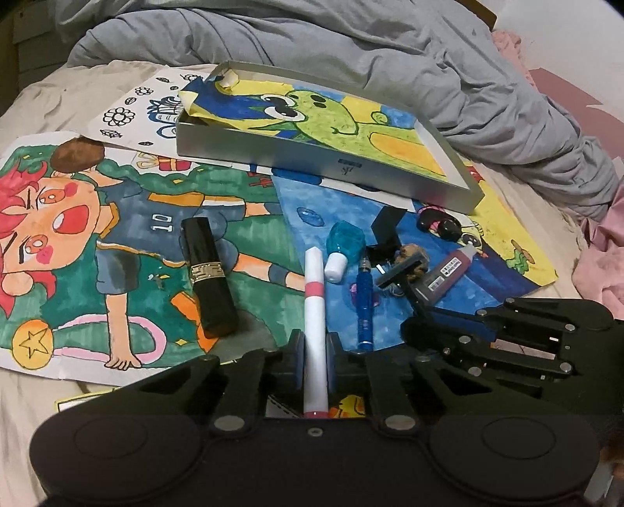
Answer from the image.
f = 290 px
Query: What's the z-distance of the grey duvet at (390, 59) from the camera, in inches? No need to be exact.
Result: 16
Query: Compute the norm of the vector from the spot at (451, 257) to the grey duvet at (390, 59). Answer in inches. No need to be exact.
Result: 15
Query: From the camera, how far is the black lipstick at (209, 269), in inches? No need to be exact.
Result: 6
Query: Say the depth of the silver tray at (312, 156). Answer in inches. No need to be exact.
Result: 10
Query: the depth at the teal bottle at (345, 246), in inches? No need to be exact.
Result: 9
